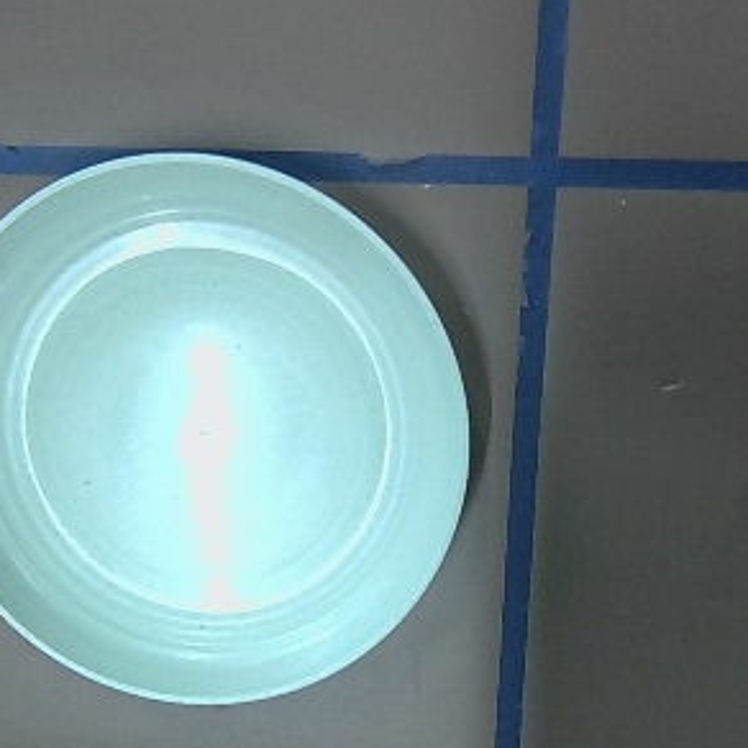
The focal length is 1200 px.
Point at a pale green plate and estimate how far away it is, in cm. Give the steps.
Position in the image: (195, 400)
Endpoints: (128, 691), (259, 167)
Apparent size = √((259 - 128)² + (691 - 167)²) = 540 px
True size ≈ 19.7 cm
Distance from the camera = focal length × true size / apparent size = 1200 × 19.7 / 540 = 43.8 cm
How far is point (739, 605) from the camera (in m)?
0.450
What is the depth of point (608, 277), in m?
0.422
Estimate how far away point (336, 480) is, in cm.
44.1
